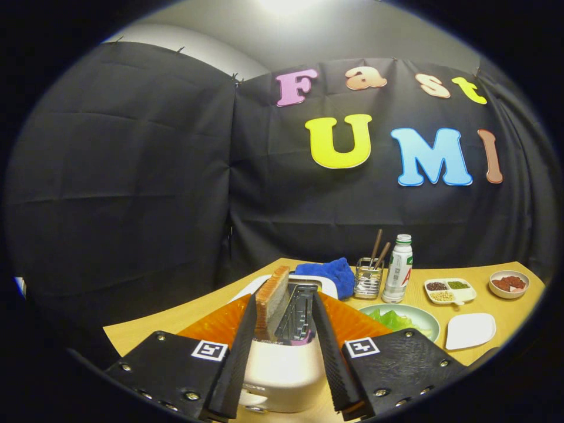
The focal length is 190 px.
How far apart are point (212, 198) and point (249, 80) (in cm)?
101.7

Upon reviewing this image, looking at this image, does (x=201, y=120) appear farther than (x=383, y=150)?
Yes

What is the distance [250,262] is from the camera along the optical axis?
1.06 meters

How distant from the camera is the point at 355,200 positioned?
0.79 metres

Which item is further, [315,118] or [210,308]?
[315,118]

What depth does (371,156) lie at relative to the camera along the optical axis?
29.68 inches

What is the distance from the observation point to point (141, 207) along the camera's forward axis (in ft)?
2.23

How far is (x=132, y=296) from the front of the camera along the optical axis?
0.59 metres

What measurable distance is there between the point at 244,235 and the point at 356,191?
0.66 meters

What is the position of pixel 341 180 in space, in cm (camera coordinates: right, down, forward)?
(26.5, -15.9, 82.0)

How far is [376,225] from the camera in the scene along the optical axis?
0.75 metres

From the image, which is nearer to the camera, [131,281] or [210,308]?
[210,308]

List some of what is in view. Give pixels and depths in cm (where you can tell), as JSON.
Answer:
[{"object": "wooden table", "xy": [496, 302]}, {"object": "green plate", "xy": [429, 320], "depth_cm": 24.0}, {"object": "toaster", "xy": [282, 367]}]

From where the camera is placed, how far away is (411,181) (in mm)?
669

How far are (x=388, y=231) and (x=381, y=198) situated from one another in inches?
6.40

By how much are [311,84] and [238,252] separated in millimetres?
1232

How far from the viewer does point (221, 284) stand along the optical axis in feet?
3.53

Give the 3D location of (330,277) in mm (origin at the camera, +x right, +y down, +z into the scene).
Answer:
(135, 208, 494)
